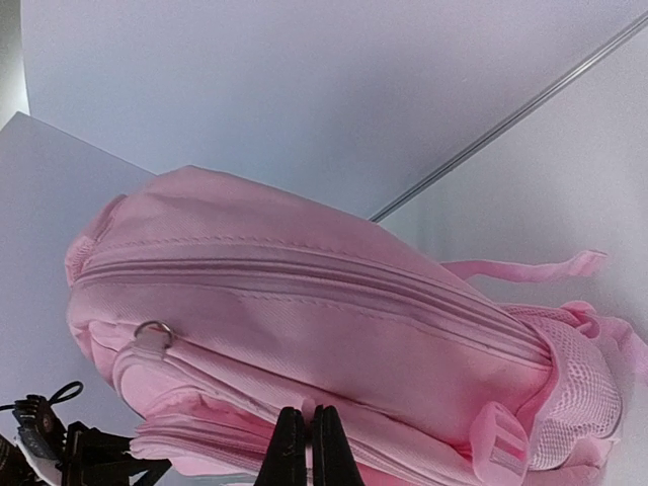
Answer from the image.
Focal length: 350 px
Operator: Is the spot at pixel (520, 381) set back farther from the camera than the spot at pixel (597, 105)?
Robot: No
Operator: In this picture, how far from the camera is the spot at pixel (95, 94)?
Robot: 625mm
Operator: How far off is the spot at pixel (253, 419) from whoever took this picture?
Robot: 118mm
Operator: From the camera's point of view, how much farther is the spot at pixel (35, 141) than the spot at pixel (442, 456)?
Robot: 574mm
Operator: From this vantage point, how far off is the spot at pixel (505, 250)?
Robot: 406mm
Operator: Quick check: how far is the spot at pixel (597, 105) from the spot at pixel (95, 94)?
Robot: 922mm
